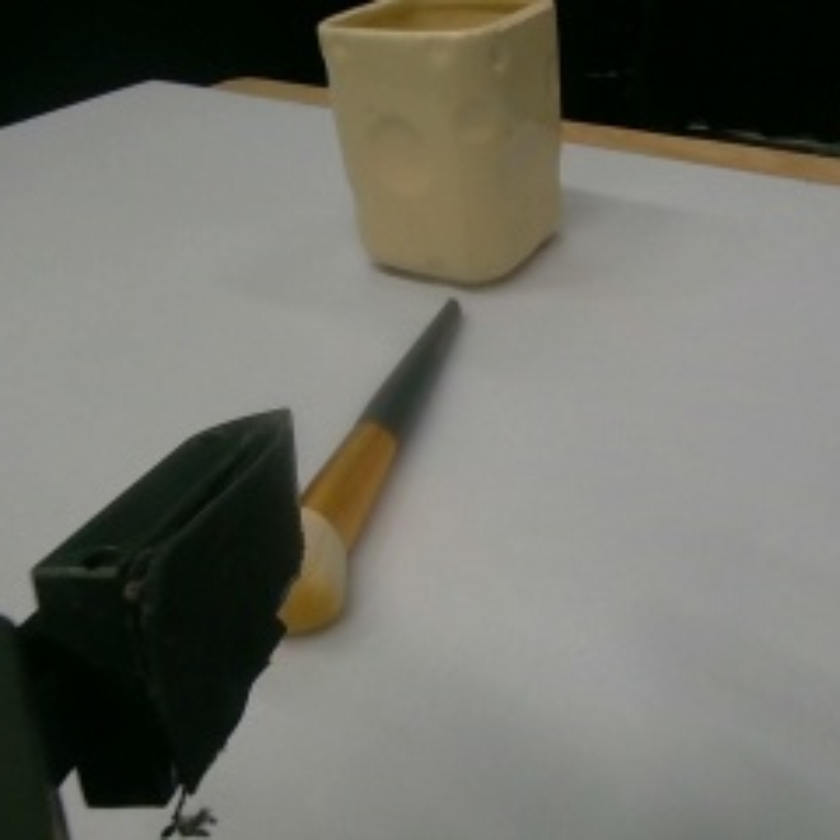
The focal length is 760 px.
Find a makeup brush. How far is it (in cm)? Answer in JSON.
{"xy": [341, 495], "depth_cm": 22.6}
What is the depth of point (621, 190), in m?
0.44
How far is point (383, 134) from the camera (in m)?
0.32
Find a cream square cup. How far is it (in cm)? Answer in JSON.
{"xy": [442, 64], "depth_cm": 28.6}
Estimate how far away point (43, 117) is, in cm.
62.9
